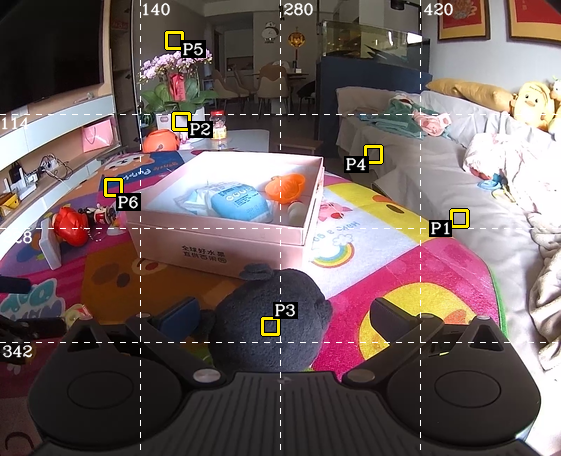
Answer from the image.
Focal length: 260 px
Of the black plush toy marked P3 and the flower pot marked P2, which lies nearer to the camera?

The black plush toy is closest.

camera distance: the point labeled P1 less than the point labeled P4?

yes

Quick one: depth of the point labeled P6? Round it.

Depth: 0.44 m.

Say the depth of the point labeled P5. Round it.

Looks like 3.02 m.

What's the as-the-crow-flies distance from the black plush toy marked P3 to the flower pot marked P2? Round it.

Straight line: 1.21 m.

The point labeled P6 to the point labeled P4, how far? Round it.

Best guess: 1.04 m.

